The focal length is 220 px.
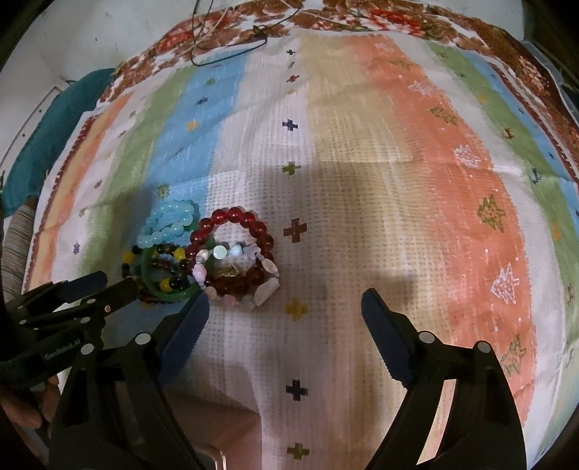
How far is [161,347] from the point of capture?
6.3 cm

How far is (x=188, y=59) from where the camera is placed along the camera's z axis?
39.2 centimetres

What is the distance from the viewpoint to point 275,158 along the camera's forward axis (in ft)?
0.64

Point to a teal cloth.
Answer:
(43,144)

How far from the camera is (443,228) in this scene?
0.15 meters

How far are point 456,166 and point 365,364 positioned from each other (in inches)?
7.69

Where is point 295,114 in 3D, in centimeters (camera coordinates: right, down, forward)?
(0.6, -13.1, 21.3)

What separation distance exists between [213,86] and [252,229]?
28.4 centimetres

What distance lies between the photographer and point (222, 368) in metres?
0.14

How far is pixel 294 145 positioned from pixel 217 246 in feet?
0.38

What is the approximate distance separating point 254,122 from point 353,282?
18.9 cm

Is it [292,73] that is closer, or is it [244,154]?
[244,154]

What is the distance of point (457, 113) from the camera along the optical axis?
194 mm

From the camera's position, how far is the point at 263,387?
12.7 cm

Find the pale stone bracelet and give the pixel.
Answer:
(263,289)

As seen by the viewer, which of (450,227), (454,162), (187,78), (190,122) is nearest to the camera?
(450,227)

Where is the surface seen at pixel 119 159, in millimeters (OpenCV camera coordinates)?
(-273, -124, 267)

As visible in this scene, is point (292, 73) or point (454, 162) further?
point (292, 73)

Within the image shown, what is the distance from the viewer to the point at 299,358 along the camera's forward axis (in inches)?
5.16
